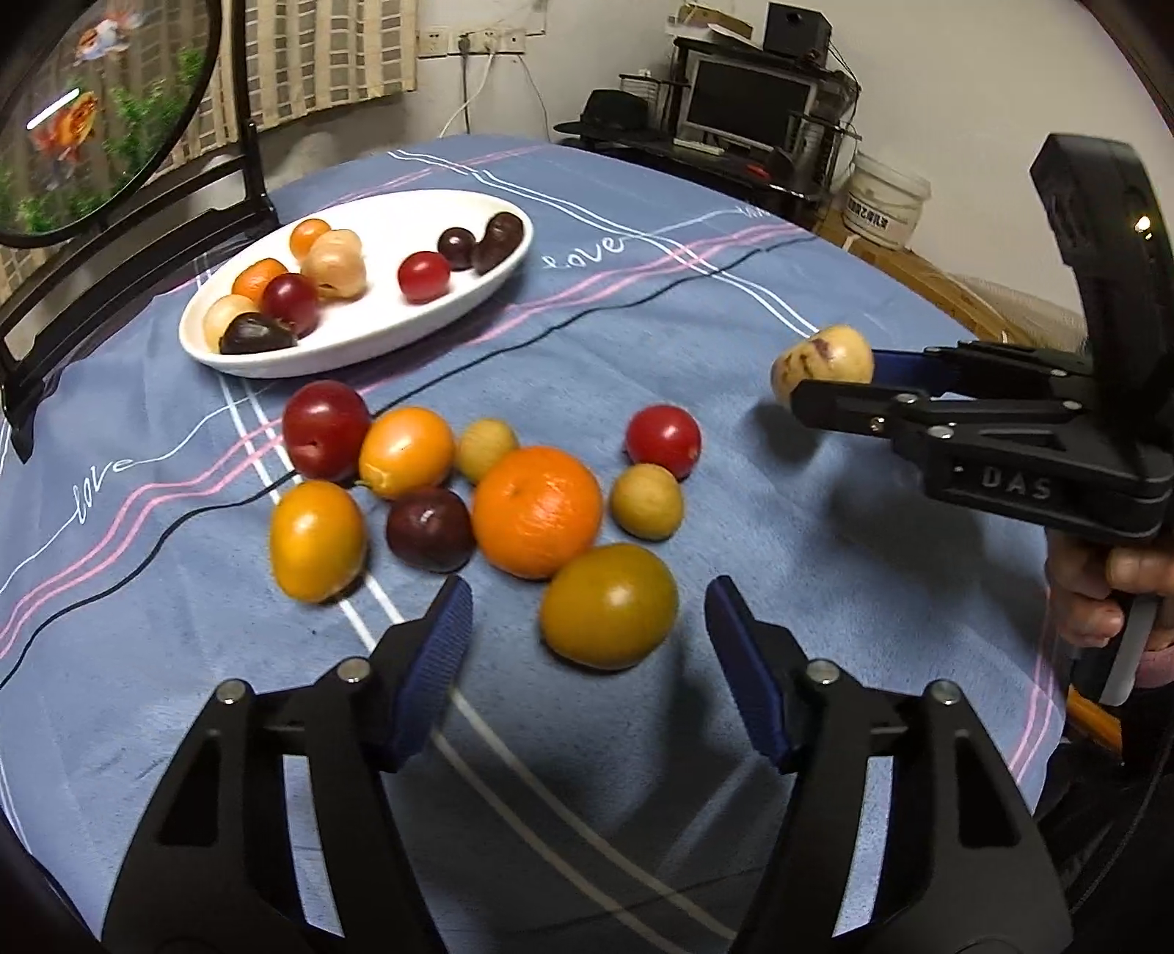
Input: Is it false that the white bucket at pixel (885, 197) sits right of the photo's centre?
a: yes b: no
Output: b
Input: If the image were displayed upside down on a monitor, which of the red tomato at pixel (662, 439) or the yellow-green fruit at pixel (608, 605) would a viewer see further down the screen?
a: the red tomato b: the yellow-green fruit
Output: a
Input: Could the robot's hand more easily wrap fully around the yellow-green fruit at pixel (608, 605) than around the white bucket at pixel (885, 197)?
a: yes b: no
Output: a
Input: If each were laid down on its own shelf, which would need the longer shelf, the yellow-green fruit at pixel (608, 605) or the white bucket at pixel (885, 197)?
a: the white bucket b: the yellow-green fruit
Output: a
